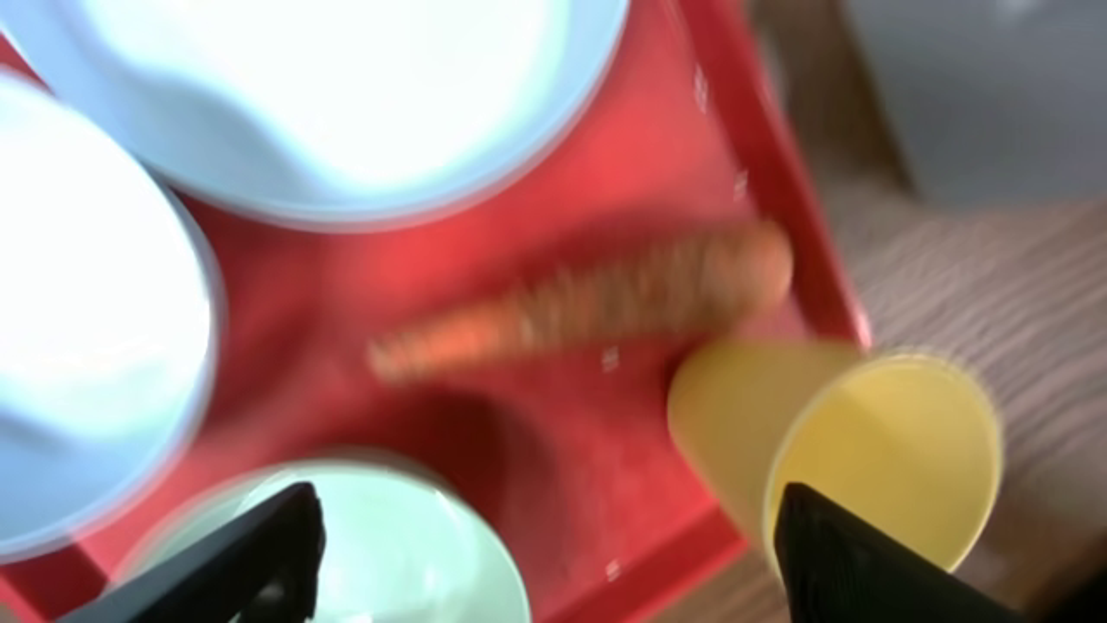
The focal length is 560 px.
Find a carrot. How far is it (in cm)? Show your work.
Pixel: (704, 279)
Opposite edges: (370, 358), (791, 262)
Apparent size = √((791 - 370)² + (358 - 262)²) = 432 px
Actual size ≈ 14.4 cm
Distance = focal length · actual size / apparent size = 560 · 14.4 / 432 = 18.7 cm
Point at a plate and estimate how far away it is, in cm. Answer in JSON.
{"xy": [332, 113], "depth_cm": 18.0}
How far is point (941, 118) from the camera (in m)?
0.212
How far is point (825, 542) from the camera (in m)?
0.079
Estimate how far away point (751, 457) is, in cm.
15.2
